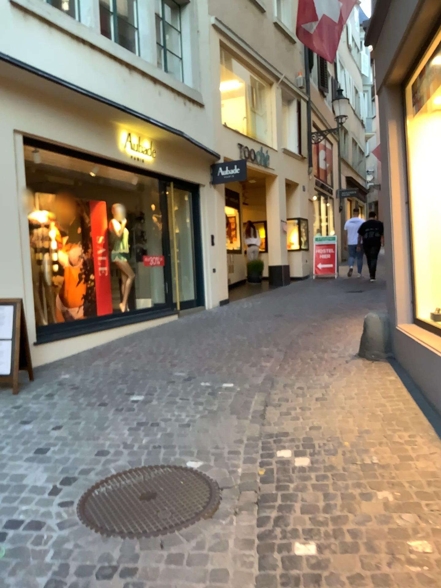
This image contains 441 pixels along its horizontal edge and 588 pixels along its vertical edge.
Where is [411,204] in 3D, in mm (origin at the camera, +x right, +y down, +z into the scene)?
(1766, -766, 4562)

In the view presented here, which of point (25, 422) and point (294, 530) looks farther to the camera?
point (25, 422)

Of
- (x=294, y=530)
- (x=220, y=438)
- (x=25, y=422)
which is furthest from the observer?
(x=25, y=422)

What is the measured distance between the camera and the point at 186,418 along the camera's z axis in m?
3.64

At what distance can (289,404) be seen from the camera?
3.85 m

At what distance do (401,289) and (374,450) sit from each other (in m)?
2.19

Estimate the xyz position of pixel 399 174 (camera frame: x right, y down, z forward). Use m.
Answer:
(1.70, -1.07, 4.68)

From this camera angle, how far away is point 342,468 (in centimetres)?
274

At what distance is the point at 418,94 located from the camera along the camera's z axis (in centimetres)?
407

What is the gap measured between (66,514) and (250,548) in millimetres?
928

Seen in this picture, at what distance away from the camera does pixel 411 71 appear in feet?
13.0

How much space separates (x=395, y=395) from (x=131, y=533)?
240 cm

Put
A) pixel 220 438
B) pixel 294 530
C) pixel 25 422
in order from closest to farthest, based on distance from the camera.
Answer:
pixel 294 530 → pixel 220 438 → pixel 25 422

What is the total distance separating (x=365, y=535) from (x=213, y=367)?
2949mm

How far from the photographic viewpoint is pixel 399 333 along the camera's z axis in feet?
14.4

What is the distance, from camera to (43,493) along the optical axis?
262 cm

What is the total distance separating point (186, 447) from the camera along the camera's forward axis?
314 centimetres

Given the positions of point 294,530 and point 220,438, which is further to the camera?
point 220,438

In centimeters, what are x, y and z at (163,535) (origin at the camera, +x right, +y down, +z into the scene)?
(-25, 112, 223)

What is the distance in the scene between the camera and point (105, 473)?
2826mm

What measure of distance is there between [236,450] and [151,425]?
28.8 inches

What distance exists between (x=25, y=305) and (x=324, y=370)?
2.85m
